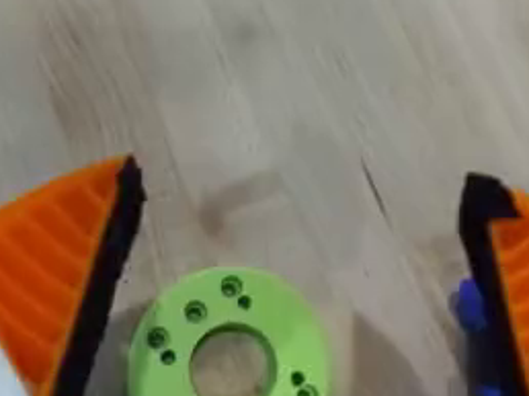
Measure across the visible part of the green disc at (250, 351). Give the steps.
True span ~ 8.4 cm
Endpoints: (132, 346), (326, 355)
Span in pixels = sqrt((326 - 132)**2 + (355 - 346)**2) = 194 px
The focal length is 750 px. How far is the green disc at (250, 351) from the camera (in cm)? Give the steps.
Distance = focal length * true span / span in pixels = 750 * 8.4 / 194 = 32.5 cm
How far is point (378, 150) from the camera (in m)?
0.393
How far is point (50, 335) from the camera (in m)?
0.157
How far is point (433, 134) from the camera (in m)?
0.404
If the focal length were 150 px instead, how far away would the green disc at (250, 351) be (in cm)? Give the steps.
Distance = focal length * true span / span in pixels = 150 * 8.4 / 194 = 6.5 cm
